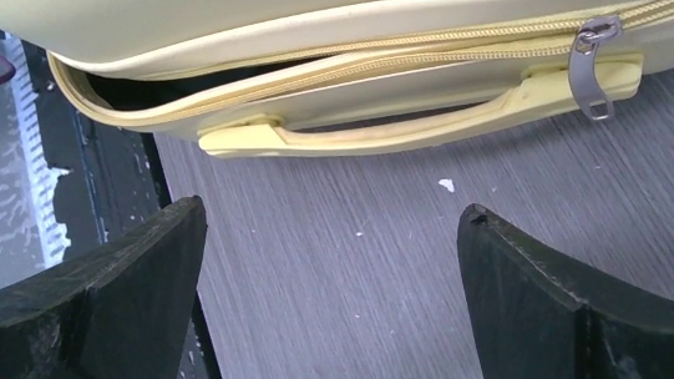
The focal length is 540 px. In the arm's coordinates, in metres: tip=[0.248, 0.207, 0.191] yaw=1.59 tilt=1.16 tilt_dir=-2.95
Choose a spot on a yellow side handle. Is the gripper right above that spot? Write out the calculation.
Yellow side handle: pixel (404, 125)
Going straight down, the gripper lands at: (451, 253)
Error right in the image ≈ -0.003 m
Error up in the image ≈ 0.055 m
Image right, in the arm's axes = (cos(yaw), sin(yaw)) = (cos(1.59), sin(1.59)) = (-0.019, 1.000)
Image up, in the arm's axes = (-sin(yaw), cos(yaw)) = (-1.000, -0.019)
Move = error right · image right + error up · image up = -0.003 · (-0.019, 1.000) + 0.055 · (-1.000, -0.019) = (-0.055, -0.004) m
New position = tip + move = (0.248, 0.207) + (-0.055, -0.004) = (0.193, 0.203) m
Distance to move = √((-0.055)² + (-0.004)²) = 0.055 m
Lined up (within 0.02 m)? 0.055 ≥ 0.02, so no
